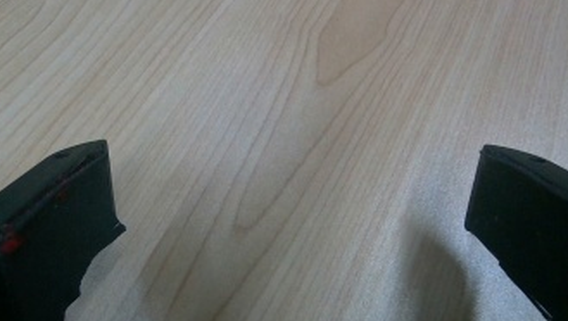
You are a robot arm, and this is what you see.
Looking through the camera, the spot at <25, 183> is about 63 mm away.
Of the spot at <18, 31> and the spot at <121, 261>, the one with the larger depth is the spot at <18, 31>.
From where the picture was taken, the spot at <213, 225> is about 112 mm away.
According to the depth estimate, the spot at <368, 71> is 137 mm from the camera.
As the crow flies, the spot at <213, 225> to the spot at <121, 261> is 28 mm.
